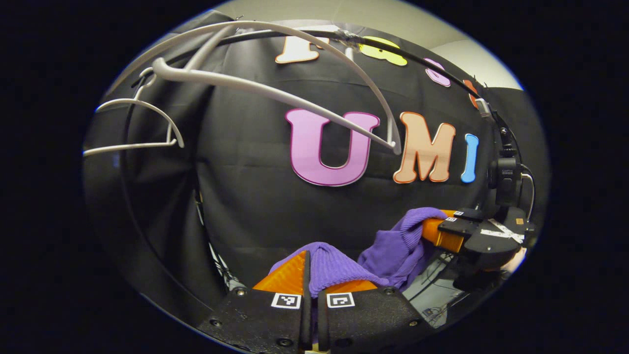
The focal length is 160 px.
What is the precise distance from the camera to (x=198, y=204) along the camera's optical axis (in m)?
0.488

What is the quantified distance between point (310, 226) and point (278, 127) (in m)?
0.433

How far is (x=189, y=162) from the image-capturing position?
1.416 ft

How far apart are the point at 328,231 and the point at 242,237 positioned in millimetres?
351

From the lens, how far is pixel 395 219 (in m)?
0.566

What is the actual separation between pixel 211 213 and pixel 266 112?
1.591ft

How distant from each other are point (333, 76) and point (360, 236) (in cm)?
71.7

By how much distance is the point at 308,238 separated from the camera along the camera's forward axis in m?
0.583

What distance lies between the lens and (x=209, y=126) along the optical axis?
1.501ft

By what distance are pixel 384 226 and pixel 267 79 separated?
0.806 metres

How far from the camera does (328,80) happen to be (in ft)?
1.560

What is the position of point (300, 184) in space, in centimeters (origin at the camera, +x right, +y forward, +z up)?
(-4.9, 55.1, -3.1)

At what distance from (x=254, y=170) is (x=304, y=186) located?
0.190 meters

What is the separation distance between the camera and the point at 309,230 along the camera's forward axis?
57.8 cm

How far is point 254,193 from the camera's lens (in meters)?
0.541

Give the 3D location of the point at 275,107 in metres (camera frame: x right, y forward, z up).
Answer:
(-0.140, 0.501, 0.280)

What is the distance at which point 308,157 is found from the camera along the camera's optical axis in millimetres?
546

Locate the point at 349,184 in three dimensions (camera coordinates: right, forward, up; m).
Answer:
(0.124, 0.546, -0.032)

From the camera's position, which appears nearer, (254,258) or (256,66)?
(256,66)

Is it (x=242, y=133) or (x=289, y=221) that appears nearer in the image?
(x=242, y=133)
